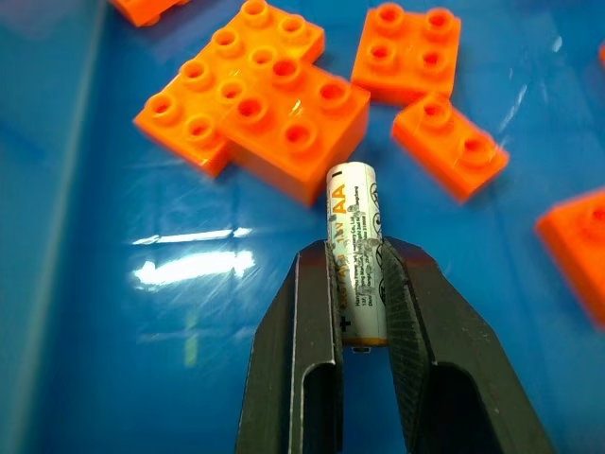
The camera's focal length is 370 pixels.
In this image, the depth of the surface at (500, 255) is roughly 10.7 cm.
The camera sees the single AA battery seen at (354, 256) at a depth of 9.4 cm.
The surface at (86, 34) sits 13.9 cm from the camera.
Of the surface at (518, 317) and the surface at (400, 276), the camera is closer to the surface at (400, 276).
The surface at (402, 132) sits 11.9 cm from the camera.
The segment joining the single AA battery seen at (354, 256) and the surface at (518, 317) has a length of 4.9 cm.
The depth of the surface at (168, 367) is 9.8 cm.
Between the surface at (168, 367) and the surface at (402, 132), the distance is 9.8 cm.
